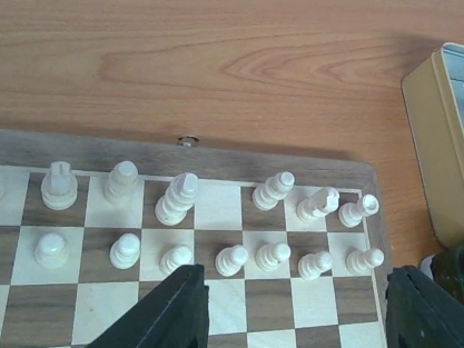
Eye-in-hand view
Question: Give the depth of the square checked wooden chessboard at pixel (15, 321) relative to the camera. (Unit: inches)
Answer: 8.2 in

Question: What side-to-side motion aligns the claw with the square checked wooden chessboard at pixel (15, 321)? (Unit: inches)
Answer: 5.4 in left

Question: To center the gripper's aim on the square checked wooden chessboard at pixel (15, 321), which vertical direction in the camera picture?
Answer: down

